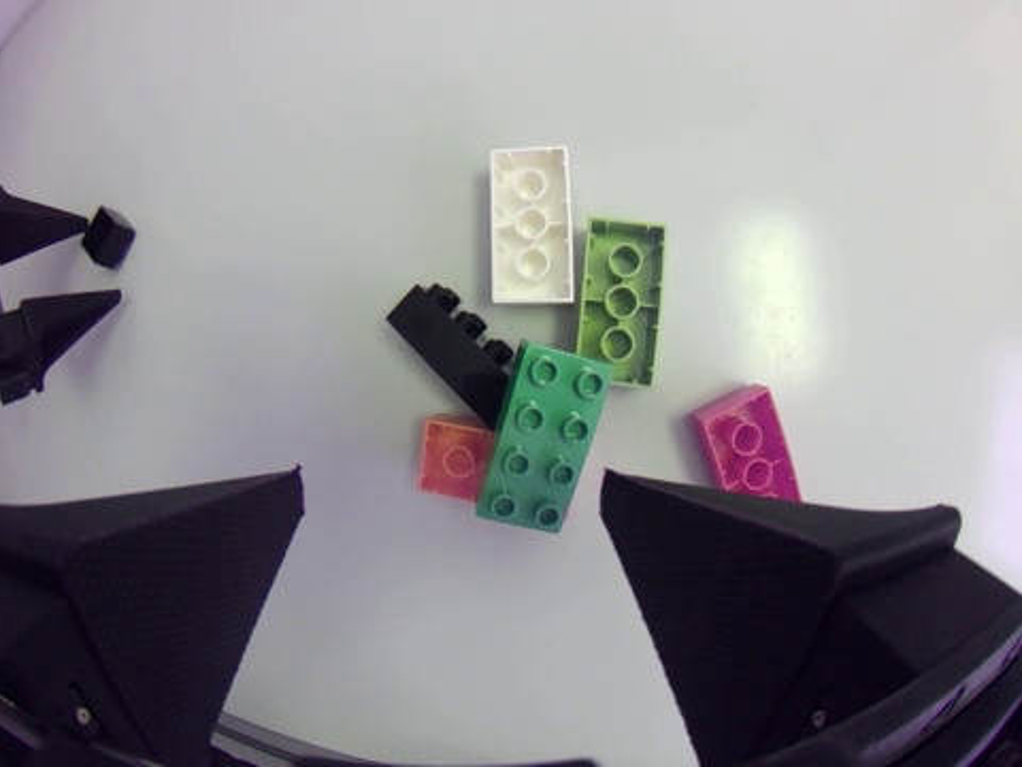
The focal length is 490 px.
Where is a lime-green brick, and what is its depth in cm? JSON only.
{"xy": [622, 299], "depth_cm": 18.0}
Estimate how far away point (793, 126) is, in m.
0.167
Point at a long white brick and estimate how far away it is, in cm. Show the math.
Position in the image: (529, 214)
Opposite edges: (491, 226), (572, 225)
Apparent span = sqrt((572 - 491)^2 + (226 - 225)^2) = 81 px
True span ≈ 3.2 cm
Depth = focal length * true span / apparent span = 490 * 3.2 / 81 = 19.4 cm
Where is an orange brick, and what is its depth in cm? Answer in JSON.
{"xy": [443, 452], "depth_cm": 19.5}
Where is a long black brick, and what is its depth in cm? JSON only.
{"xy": [450, 348], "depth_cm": 18.1}
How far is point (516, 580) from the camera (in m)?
0.209
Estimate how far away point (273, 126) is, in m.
0.236
